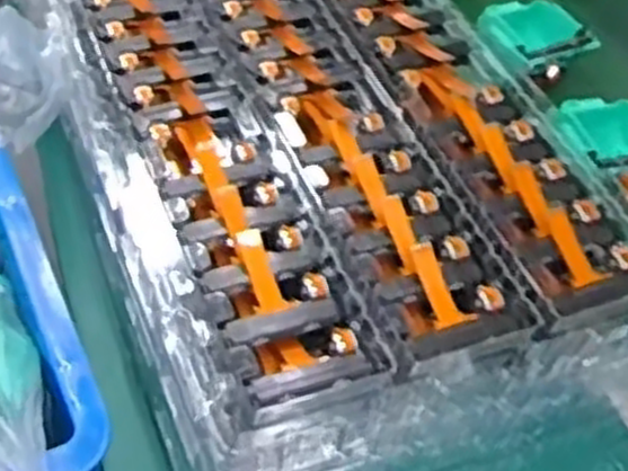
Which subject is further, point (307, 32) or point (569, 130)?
point (569, 130)

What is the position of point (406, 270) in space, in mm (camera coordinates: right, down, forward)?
(48, 18, 483)

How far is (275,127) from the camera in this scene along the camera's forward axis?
0.53m

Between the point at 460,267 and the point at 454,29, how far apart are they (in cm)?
20.2

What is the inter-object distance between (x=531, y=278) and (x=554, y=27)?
1.144ft

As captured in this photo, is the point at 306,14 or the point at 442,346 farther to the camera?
the point at 306,14

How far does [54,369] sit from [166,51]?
216 millimetres

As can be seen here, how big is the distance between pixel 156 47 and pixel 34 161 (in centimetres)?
13.4

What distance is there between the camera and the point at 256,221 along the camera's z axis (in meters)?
0.49

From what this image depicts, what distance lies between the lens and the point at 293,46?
0.58m

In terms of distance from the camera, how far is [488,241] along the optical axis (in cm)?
50.4

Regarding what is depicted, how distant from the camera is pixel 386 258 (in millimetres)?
486

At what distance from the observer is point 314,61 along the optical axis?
1.888ft

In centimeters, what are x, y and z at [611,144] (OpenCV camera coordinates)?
(22.1, -6.9, 70.3)

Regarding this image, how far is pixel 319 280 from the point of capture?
0.47 meters

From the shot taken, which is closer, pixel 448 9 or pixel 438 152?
pixel 438 152

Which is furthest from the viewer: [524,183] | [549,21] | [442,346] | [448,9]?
[549,21]

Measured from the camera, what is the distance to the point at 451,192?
0.52 metres

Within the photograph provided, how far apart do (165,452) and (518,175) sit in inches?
9.96

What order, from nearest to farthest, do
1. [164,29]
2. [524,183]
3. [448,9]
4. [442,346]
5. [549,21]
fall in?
[442,346] → [524,183] → [164,29] → [448,9] → [549,21]

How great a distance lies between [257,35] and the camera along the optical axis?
0.58m

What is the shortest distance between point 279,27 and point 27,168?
20.4 cm

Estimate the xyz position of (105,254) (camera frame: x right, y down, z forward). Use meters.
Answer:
(-0.134, 0.012, 0.564)
